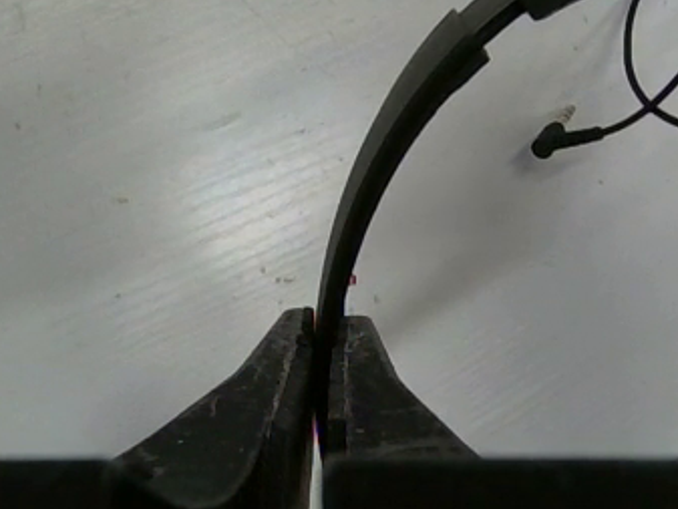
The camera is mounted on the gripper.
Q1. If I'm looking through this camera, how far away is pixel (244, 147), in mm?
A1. 240 mm.

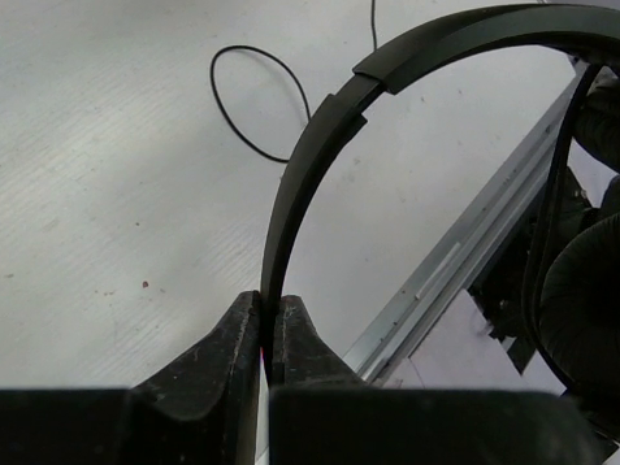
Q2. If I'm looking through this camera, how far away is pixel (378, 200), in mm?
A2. 433 mm.

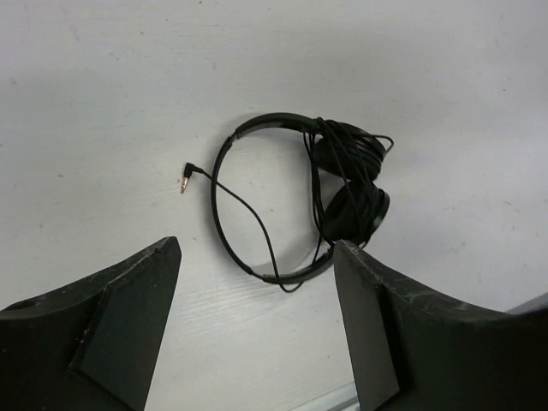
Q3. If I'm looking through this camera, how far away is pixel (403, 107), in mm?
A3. 409 mm.

